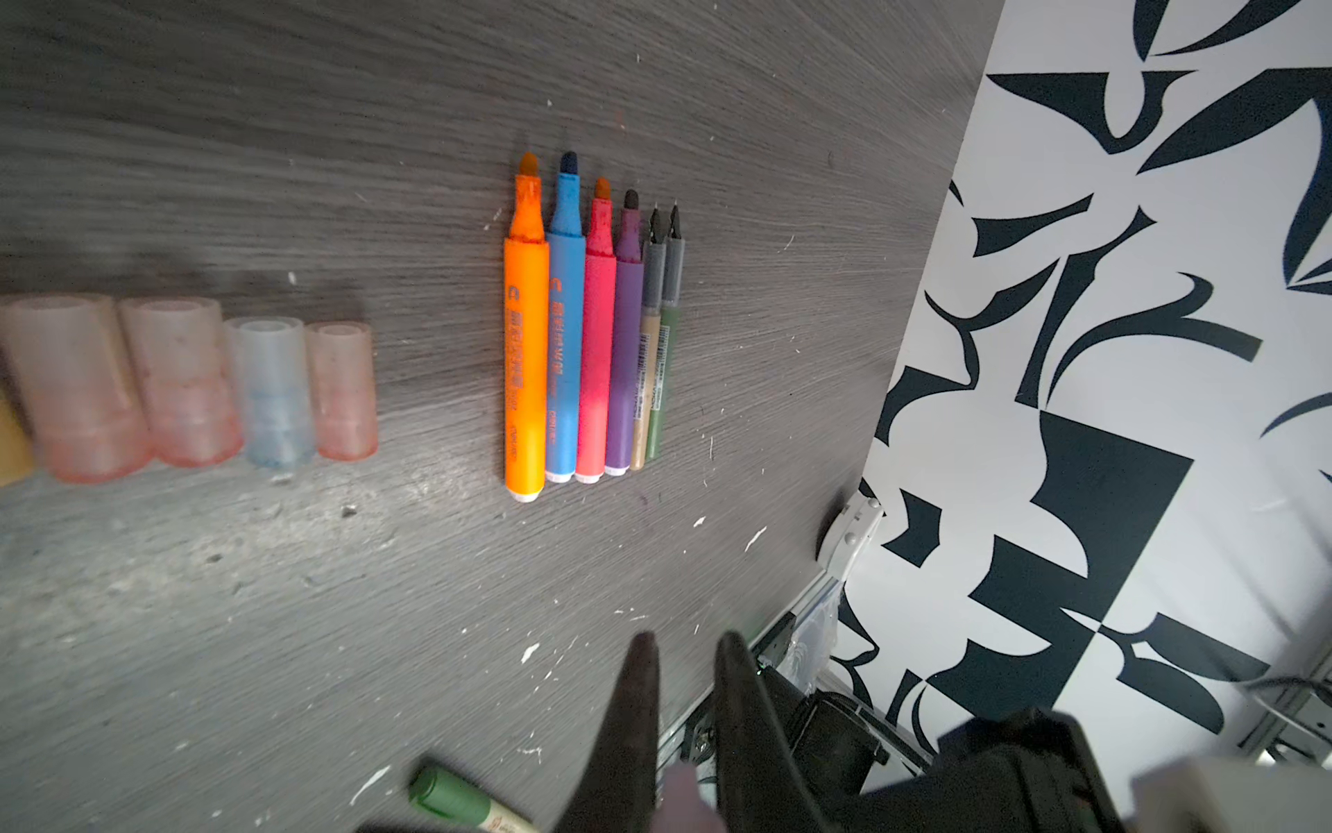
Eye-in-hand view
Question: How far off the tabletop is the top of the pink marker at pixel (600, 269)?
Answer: 15 mm

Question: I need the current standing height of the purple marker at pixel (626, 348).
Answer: 16 mm

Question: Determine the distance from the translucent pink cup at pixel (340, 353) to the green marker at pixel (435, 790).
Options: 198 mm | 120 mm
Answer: 198 mm

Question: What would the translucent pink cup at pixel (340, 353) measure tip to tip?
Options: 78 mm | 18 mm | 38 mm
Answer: 38 mm

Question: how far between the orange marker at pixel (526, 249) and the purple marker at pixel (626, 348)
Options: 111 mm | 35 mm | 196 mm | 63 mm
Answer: 63 mm

